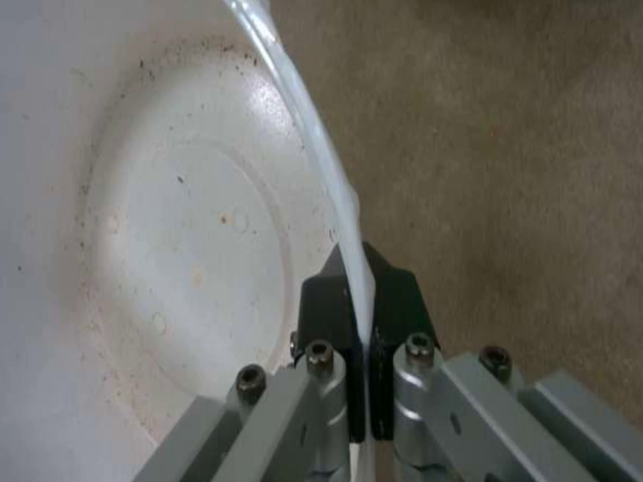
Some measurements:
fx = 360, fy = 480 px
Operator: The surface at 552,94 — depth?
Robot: ~0.572 metres
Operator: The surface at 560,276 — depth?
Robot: ~0.595 metres
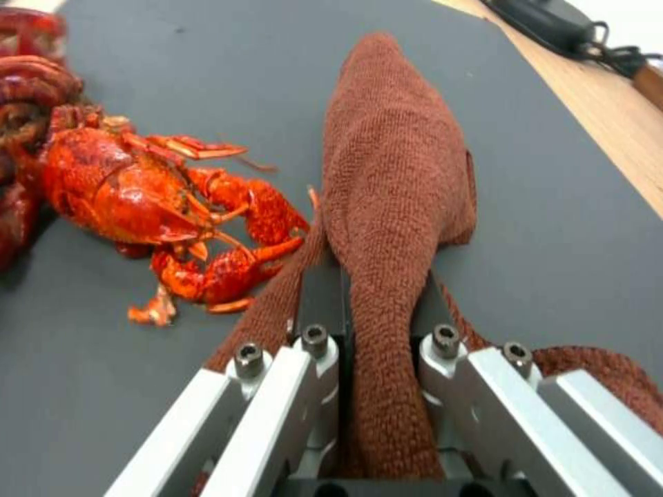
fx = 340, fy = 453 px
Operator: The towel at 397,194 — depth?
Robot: ~0.108 metres
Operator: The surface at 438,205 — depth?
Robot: ~0.114 metres
